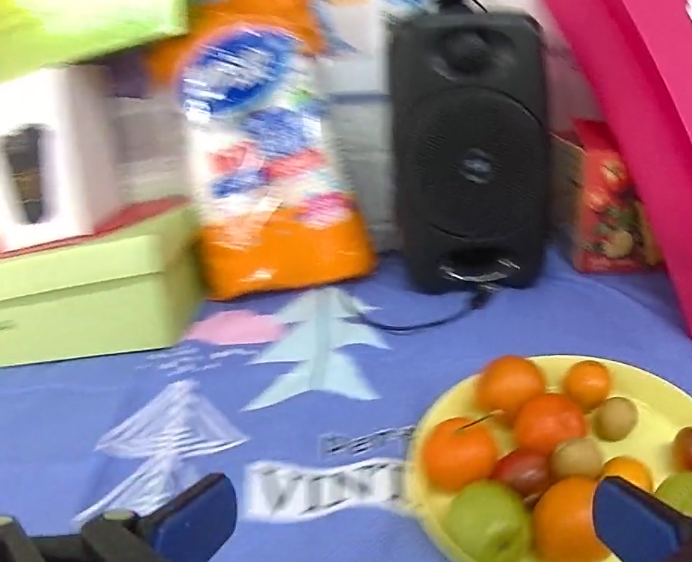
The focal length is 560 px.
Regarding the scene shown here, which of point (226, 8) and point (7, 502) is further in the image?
point (226, 8)

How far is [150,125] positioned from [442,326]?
355 mm

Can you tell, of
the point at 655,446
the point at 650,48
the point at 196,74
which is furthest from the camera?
the point at 196,74

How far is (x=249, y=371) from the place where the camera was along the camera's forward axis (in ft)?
1.348

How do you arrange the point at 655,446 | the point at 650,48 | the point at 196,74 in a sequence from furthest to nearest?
1. the point at 196,74
2. the point at 650,48
3. the point at 655,446

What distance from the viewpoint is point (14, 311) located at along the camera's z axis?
436 mm

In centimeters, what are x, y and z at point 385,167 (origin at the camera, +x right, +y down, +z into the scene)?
(3.8, -11.5, 56.1)

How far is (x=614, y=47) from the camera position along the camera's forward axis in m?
0.404

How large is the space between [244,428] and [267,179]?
21.9 centimetres

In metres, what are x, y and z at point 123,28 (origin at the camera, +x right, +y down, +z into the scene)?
(-0.201, -0.227, 0.434)

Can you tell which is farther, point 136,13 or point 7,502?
point 136,13

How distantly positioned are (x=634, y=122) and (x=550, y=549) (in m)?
0.342

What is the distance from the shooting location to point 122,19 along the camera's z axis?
1.415 feet

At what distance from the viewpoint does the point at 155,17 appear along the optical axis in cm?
42.7

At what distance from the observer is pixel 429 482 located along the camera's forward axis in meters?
0.286

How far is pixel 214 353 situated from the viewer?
43.4 cm

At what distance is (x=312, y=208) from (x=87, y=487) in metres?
0.289

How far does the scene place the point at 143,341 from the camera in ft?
1.455

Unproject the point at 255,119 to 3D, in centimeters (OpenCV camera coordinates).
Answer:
(-7.9, -14.1, 46.8)

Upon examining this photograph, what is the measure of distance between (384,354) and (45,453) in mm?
268

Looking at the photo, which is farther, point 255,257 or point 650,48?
point 255,257

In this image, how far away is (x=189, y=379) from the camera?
40.8cm

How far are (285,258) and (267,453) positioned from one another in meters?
0.200
